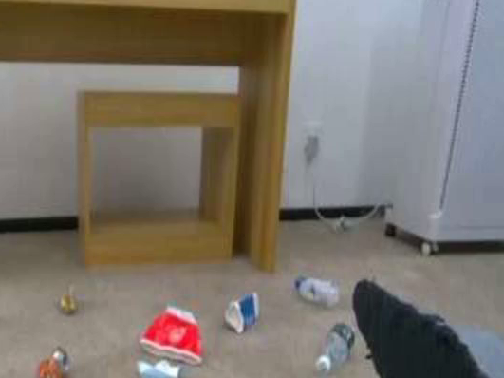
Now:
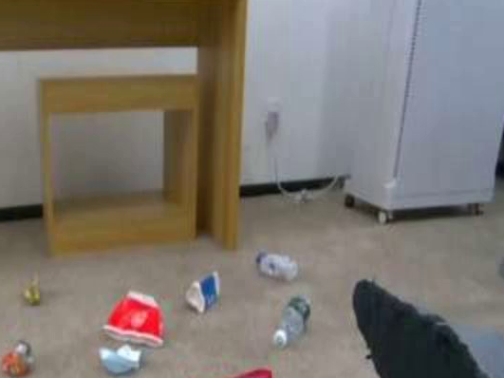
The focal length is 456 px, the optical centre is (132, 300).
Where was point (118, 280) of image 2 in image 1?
[154, 295]
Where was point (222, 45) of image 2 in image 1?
[266, 65]
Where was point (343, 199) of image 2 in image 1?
[383, 229]
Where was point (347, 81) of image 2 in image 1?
[391, 108]
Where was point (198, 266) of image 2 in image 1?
[236, 286]
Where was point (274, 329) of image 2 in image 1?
[317, 354]
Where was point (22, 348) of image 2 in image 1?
[58, 356]
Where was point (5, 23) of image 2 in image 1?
[50, 35]
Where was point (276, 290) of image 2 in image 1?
[318, 315]
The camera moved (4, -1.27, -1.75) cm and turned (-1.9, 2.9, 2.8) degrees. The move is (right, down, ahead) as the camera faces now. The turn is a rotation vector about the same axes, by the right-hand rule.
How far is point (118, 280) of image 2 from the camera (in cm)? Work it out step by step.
Match in image 1: (154, 295)
Lens distortion: small
Corrected for the turn = (154, 295) rotated by (1.9, -2.9, -2.8) degrees = (130, 279)
Disparity in x = 130 - 118 = 12 px
Pixels from centre = 130 - 132 = -2 px
Depth = (focal length × move right - pixels from centre × move ahead) / disparity = (456 × 4 - (-2) × (-1.75)) / 12 = (1824 - 3.5) / 12 = 1820.5 / 12 = 151.7 cm
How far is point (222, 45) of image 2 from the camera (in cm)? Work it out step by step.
Match in image 1: (266, 65)
Lens distortion: small, but non-square pixels can throw off triangulation
Estimated depth ≈ 161.7 cm
